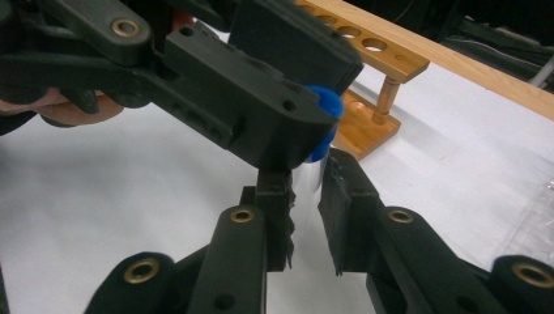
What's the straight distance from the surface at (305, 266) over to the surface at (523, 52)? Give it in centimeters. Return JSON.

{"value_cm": 207.2}

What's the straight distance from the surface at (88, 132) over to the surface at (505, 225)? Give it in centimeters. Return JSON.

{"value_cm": 39.8}

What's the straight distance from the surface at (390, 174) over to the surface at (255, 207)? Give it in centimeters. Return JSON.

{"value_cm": 22.2}

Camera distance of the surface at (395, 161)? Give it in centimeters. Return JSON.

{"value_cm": 27.7}

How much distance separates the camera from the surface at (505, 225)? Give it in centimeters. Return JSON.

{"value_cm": 23.4}

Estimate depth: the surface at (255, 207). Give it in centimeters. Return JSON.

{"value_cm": 7.5}

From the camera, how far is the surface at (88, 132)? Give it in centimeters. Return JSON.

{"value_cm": 29.3}

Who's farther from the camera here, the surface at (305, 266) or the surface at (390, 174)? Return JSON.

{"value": "surface at (390, 174)"}

